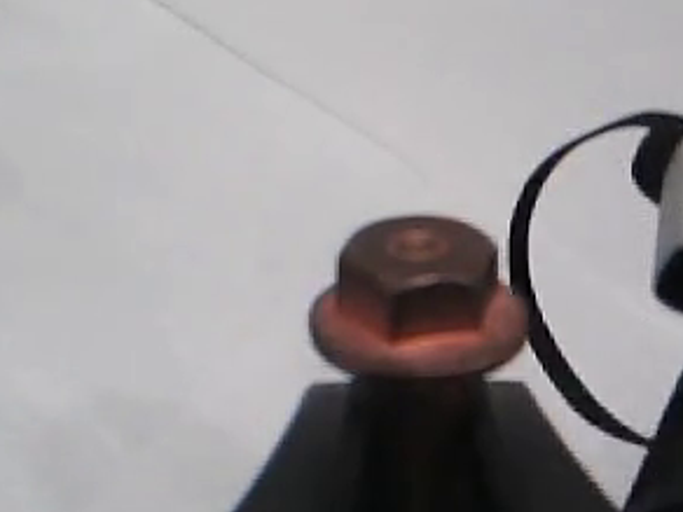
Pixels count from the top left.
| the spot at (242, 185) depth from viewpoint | 684 mm. |
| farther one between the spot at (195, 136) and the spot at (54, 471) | The spot at (195, 136). |
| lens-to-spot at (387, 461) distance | 104 mm. |
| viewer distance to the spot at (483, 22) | 727 mm. |
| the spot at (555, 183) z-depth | 755 mm. |
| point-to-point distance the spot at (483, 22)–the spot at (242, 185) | 189 mm. |
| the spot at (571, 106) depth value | 727 mm. |
